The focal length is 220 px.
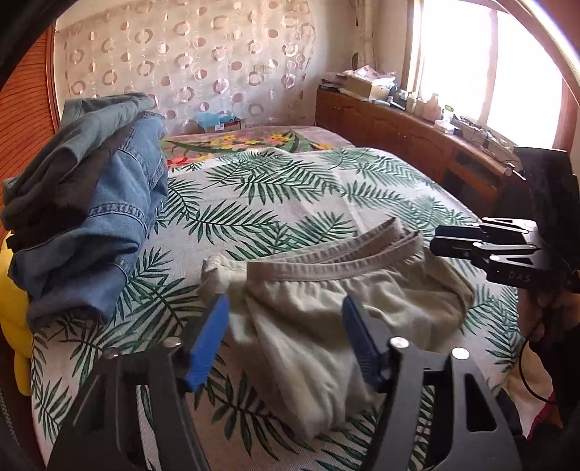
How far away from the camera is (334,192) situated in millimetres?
313

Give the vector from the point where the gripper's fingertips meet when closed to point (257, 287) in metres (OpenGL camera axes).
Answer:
(-0.019, 0.006, -0.021)

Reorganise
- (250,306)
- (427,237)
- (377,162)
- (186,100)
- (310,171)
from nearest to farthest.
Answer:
(250,306) < (427,237) < (310,171) < (377,162) < (186,100)

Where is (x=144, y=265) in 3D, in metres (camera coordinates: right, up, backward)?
(-0.147, -0.022, -0.202)

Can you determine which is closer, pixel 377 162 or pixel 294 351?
pixel 294 351

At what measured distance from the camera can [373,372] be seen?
65mm

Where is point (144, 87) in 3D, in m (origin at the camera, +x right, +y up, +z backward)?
(-1.135, 1.273, -1.207)

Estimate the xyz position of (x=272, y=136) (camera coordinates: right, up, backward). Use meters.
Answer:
(-0.072, 0.641, -1.218)

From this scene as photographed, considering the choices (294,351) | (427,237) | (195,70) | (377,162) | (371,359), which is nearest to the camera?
(371,359)

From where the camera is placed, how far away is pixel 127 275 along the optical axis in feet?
0.538

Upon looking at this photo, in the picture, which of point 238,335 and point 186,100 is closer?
point 238,335

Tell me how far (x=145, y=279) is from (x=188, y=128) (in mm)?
1906

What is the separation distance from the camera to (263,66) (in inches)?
58.33

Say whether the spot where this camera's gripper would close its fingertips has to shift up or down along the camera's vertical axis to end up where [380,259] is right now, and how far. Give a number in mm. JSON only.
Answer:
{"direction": "up", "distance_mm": 22}

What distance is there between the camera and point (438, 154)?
1.046m

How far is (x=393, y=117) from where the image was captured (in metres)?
1.233

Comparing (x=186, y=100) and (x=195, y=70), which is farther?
(x=186, y=100)

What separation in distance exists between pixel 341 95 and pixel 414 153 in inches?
34.44

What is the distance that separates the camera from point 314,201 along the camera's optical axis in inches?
11.53

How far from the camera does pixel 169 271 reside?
0.199 metres

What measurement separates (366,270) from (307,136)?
126.2 centimetres

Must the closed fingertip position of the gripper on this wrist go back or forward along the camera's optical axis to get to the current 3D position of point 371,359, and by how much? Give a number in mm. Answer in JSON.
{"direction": "back", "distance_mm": 61}

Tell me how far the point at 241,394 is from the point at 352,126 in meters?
1.931

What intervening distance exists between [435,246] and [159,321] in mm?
255

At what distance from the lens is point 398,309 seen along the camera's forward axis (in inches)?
5.72

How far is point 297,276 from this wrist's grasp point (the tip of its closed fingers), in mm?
31
